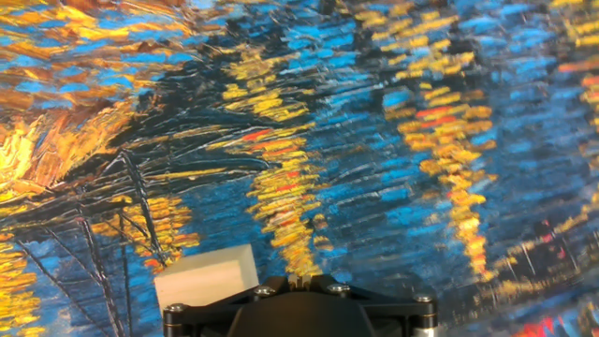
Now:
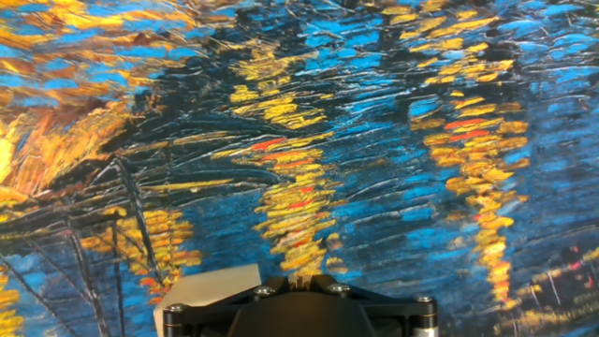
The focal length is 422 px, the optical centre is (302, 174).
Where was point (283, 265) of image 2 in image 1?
[273, 243]
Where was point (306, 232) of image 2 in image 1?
[293, 213]
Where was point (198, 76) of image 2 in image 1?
[194, 77]
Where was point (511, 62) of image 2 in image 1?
[472, 55]
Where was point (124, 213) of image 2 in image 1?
[129, 201]
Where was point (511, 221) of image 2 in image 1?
[483, 198]
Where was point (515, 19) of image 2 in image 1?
[473, 17]
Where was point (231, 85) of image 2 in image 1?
[223, 84]
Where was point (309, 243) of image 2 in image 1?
[296, 223]
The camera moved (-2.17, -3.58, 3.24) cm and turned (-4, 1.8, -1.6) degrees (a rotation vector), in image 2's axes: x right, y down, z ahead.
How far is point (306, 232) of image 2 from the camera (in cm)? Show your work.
Match in image 1: (293, 213)
Lens distortion: small
Corrected for the turn = (293, 213) rotated by (4, -1.8, 1.6) degrees = (279, 183)
Shift in y = 183 - 232 = -49 px
Pixels from centre = 183 - 174 = 9 px
Depth = (focal length · move down - pixels from centre · move ahead) / shift = (422 · (-3.58) - 9 · 3.24) / (-49) = (-1510.76 - 29.16) / (-49) = -1539.92 / (-49) = 31.4 cm
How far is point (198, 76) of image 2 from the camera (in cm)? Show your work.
Match in image 1: (194, 77)
Lens distortion: small
Corrected for the turn = (194, 77) rotated by (4, -1.8, 1.6) degrees = (181, 41)
Shift in y = 41 - 76 = -35 px
Pixels from centre = 41 - 174 = -133 px
Depth = (focal length · move down - pixels from centre · move ahead) / shift = (422 · (-3.58) - (-133) · 3.24) / (-35) = (-1510.76 - (-430.92)) / (-35) = -1079.84 / (-35) = 30.9 cm
